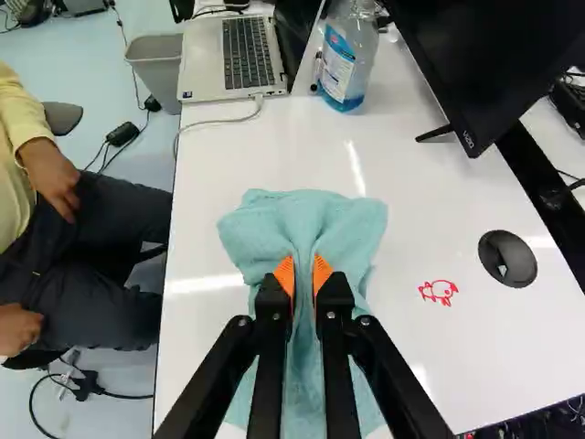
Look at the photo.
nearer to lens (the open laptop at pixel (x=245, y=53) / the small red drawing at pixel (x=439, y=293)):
The small red drawing.
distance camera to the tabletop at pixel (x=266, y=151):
39.4 cm.
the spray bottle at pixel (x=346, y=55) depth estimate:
35.3 cm.
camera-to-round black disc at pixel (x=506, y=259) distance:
32.2 cm.
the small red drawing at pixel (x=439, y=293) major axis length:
4.7 cm.
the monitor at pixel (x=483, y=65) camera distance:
30.3 cm.
